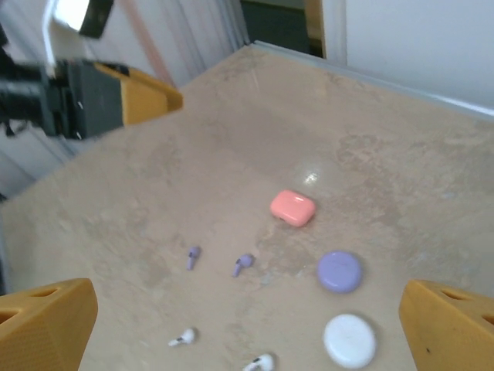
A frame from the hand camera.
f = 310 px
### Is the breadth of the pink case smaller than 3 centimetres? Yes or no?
No.

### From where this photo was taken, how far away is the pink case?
42.0 centimetres.

